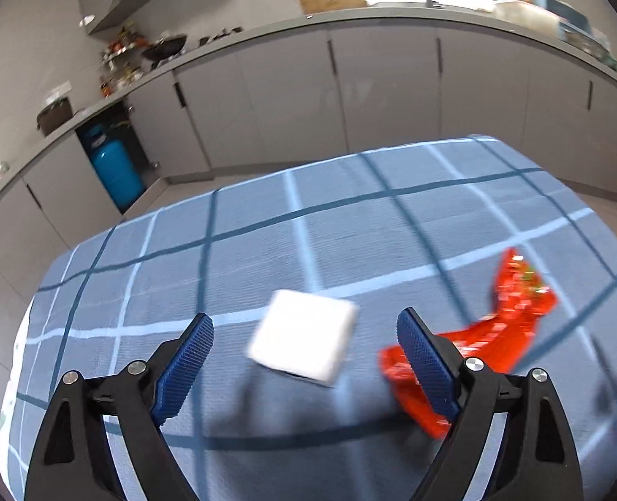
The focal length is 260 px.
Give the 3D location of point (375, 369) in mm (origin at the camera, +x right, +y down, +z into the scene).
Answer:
(44, 77, 153)

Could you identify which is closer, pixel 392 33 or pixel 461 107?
pixel 392 33

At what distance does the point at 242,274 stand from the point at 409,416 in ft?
0.59

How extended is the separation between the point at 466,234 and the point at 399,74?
92.5cm

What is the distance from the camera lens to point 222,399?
156 millimetres

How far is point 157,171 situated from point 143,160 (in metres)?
0.14

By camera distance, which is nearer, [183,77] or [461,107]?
[461,107]

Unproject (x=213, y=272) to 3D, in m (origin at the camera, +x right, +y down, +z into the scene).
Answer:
(-0.092, 0.022, 0.242)

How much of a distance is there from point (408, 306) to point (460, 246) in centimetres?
8.2

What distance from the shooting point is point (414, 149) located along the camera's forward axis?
0.33m

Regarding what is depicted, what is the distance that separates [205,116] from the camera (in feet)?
3.79

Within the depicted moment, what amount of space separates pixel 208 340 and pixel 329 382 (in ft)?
0.28

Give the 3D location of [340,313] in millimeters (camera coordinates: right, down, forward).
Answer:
(20, 39, 158)

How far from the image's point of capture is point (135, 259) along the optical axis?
28.3 cm

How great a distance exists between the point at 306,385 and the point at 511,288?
164mm

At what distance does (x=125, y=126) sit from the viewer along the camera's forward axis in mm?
1273

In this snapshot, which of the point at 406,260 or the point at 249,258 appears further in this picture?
the point at 249,258

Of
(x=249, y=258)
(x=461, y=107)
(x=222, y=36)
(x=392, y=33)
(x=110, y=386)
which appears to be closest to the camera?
(x=110, y=386)

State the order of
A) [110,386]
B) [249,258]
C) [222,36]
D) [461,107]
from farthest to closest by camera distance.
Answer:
[222,36]
[461,107]
[249,258]
[110,386]

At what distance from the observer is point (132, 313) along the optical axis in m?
0.22

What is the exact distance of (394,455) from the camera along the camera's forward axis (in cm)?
11.2

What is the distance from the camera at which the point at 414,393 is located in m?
0.12

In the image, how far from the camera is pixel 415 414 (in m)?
0.12
